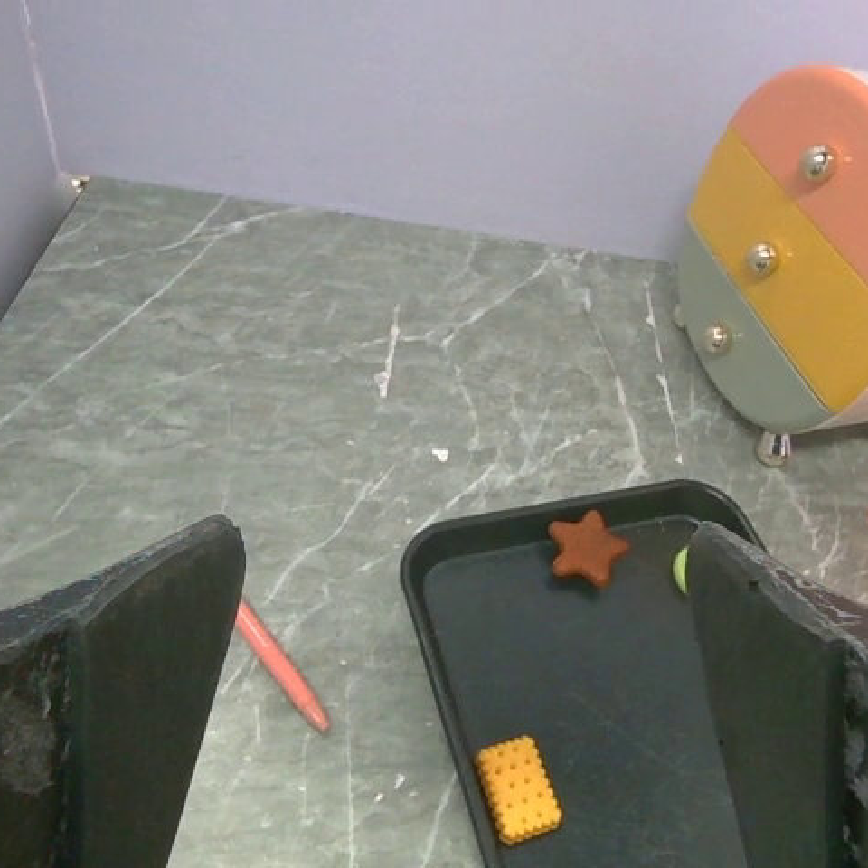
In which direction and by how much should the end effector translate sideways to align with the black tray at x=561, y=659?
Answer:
4.6 cm to the right
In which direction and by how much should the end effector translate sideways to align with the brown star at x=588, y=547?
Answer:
6.5 cm to the right
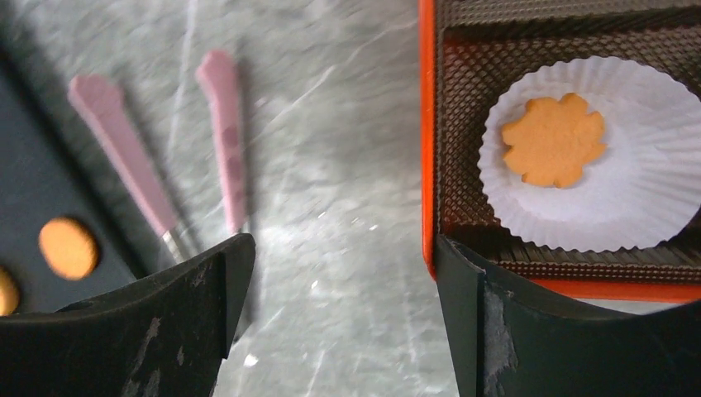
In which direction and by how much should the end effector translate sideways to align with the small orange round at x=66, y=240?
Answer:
19.6 cm to the left
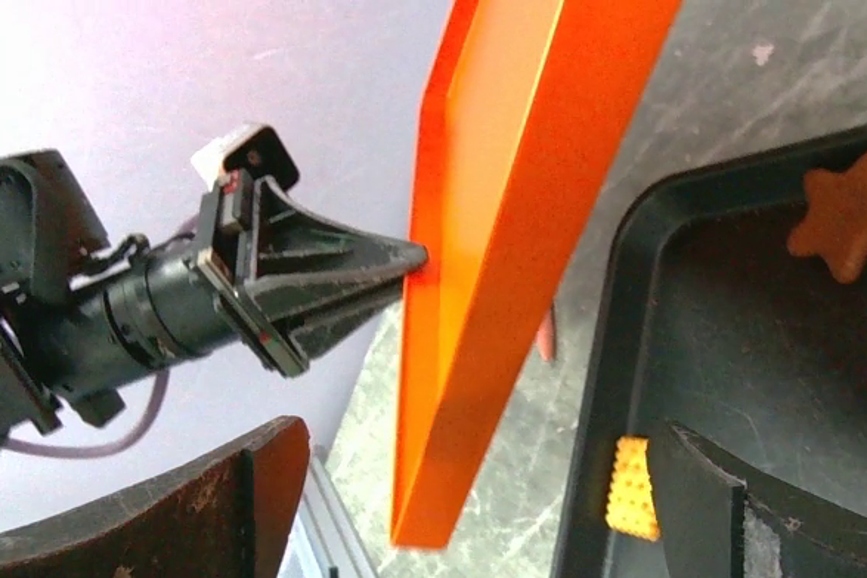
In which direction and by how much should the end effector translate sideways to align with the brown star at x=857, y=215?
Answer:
14.3 cm to the right
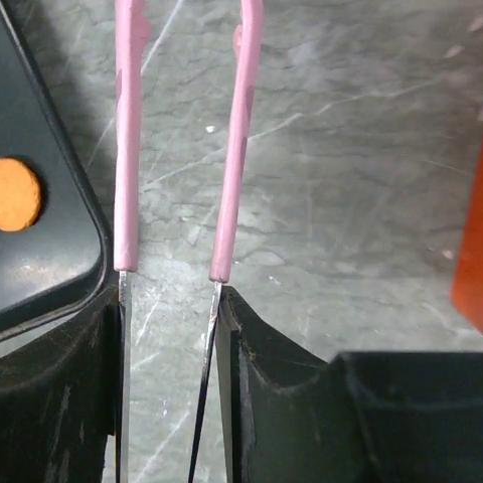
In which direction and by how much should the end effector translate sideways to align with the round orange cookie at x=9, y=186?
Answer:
10.2 cm to the left
